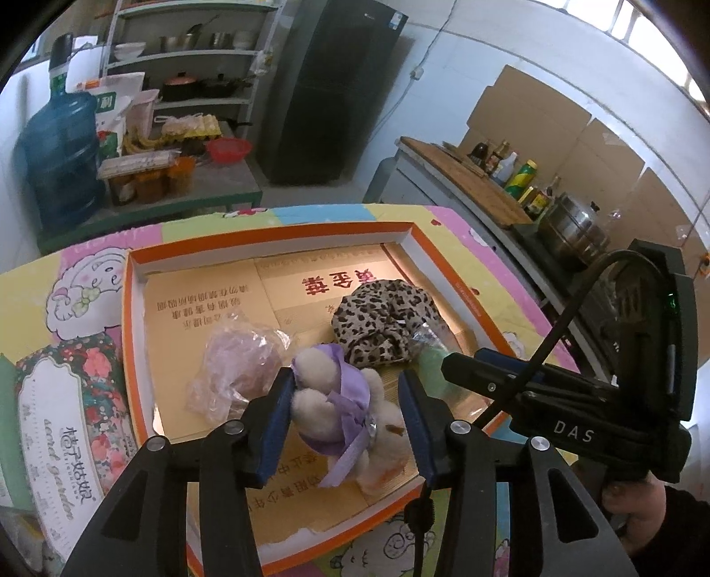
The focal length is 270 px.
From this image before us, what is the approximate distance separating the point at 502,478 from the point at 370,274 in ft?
0.749

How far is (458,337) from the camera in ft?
0.834

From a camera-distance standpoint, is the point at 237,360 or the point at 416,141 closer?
the point at 237,360

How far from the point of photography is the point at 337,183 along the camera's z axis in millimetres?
2142

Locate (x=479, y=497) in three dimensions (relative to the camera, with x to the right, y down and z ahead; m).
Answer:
(0.030, 0.048, 0.045)

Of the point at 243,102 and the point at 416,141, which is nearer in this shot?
the point at 416,141

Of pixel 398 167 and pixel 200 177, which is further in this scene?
pixel 398 167

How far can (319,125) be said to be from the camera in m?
1.612

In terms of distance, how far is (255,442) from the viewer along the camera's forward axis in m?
0.068

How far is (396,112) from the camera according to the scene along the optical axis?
5.437 ft

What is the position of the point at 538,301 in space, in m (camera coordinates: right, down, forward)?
(0.584, 0.033, 0.732)

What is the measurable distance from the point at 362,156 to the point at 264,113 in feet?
2.803

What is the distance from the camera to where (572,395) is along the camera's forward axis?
0.324 ft

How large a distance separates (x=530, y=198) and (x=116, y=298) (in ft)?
4.724

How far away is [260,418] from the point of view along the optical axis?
7.9cm

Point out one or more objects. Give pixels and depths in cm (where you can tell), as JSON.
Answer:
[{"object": "clear plastic bag", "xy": [240, 364]}, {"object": "floral-printed tin", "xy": [76, 413]}, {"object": "cream plush bear", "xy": [342, 415], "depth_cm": 10.6}, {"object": "black refrigerator", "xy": [338, 89], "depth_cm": 143.7}, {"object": "blue water jug", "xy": [58, 155]}]

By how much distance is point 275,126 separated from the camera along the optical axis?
1.574 meters

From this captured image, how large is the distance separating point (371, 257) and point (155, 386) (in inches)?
9.31
